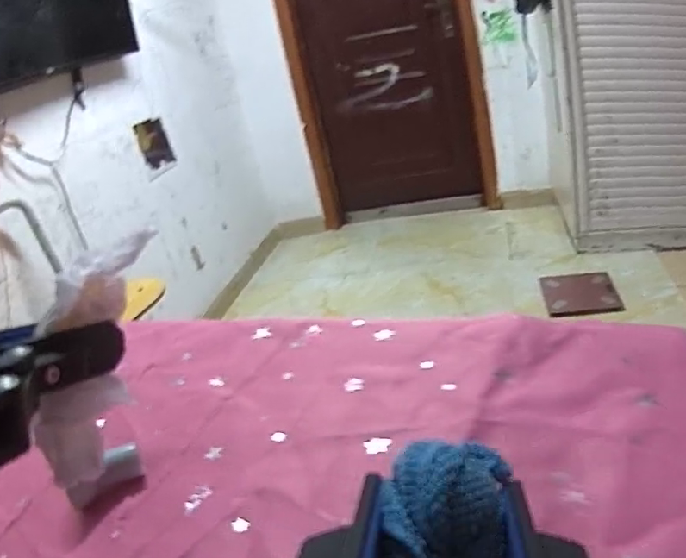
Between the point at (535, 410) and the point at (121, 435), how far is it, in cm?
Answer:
25.2 cm
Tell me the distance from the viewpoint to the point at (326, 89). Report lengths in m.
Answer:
2.537 m
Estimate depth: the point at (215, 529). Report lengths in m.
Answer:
0.224 m
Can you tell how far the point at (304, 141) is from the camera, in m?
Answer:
2.641 m
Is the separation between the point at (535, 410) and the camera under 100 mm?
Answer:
no
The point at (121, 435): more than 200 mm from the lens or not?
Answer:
yes
